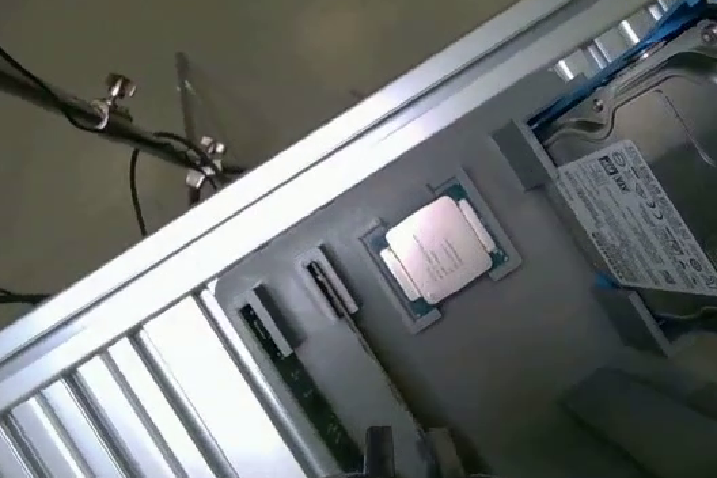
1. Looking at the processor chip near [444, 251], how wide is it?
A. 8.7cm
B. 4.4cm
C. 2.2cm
B. 4.4cm
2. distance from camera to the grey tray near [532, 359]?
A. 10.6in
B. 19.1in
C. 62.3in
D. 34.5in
A. 10.6in
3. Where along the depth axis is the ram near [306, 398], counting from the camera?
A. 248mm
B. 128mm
A. 248mm
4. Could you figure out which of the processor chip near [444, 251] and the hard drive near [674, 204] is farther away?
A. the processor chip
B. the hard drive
A. the processor chip
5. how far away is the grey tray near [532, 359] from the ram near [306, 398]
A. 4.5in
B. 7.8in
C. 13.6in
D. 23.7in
A. 4.5in
